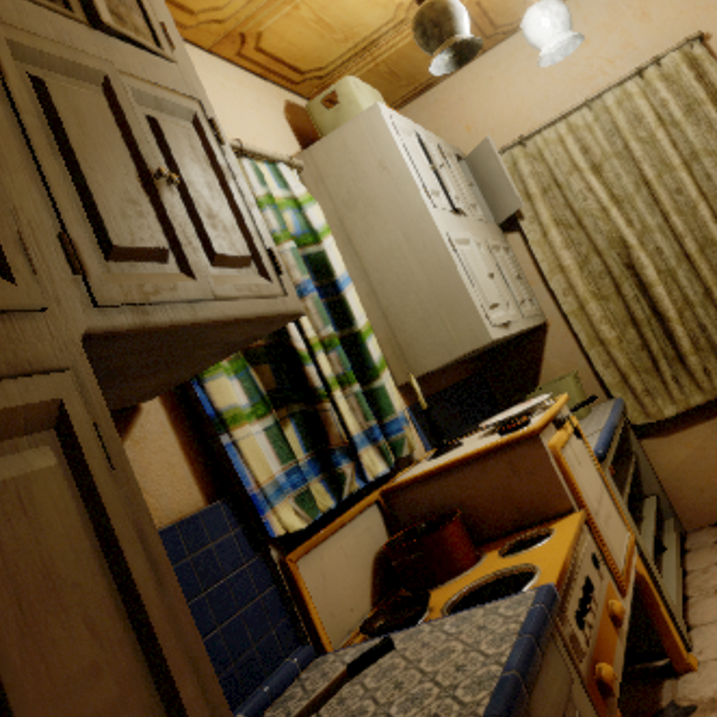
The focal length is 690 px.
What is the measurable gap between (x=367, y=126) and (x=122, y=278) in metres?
2.09

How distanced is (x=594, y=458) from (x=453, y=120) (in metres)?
2.37

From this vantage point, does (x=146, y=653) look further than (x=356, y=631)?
No

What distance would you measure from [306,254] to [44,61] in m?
1.58

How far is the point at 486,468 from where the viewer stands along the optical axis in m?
2.19

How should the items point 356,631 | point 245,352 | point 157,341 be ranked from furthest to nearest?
point 245,352 → point 356,631 → point 157,341

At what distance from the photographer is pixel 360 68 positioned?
3.49m

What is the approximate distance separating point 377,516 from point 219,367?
785 mm

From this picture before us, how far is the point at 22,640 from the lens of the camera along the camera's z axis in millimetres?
681

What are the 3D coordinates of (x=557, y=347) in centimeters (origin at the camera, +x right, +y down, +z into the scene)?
(115, -7, 397)

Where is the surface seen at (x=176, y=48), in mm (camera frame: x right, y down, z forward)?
(-396, -681, 1488)

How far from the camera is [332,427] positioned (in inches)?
83.6

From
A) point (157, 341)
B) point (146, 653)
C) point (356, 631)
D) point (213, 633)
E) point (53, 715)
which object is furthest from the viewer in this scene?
point (356, 631)

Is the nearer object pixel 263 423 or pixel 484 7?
pixel 263 423

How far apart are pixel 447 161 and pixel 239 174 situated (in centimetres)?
221

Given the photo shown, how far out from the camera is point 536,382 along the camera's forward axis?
13.3ft

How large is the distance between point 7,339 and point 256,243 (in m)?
0.67

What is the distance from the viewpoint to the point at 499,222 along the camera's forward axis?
3905 mm

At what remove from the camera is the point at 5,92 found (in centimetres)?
99

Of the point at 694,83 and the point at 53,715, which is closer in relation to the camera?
the point at 53,715

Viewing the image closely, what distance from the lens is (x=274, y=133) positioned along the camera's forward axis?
3.04 meters

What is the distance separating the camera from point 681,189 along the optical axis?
3.53 metres

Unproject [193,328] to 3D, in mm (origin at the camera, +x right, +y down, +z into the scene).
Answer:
(-270, -54, 1148)
